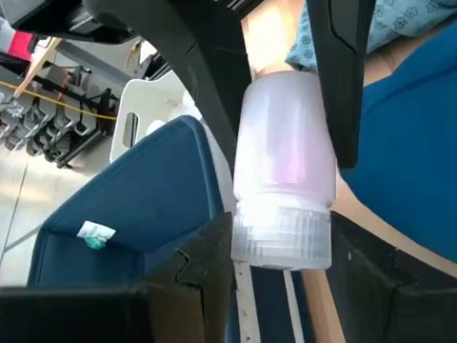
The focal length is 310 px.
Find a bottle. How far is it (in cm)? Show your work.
Location: (284, 189)
Opposite edges: (280, 268), (290, 72)
Size in pixels = sqrt((290 - 280)^2 + (268 - 72)^2) = 196 px
True size ≈ 6.2 cm
Depth = focal length * true size / size in pixels = 310 * 6.2 / 196 = 9.8 cm
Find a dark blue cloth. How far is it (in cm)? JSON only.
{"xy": [451, 175], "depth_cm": 13.6}
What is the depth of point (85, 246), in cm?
38.2
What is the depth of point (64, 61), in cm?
279.0
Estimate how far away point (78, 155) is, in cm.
304.4
